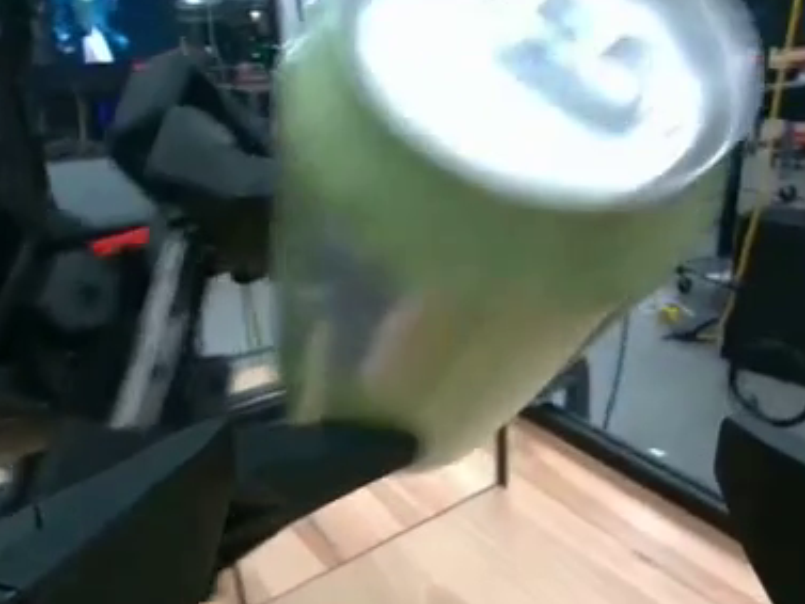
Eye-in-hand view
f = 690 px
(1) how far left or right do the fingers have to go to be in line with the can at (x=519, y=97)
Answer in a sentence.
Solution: The TCP must translate sideways to align with the can at (x=519, y=97), by 0.4 cm right.
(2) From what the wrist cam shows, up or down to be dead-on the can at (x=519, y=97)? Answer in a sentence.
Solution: To line up on the can at (x=519, y=97), the camera view shows the gripper should go up.
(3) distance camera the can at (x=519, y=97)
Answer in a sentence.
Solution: From the lens, the can at (x=519, y=97) is about 9.8 cm away.
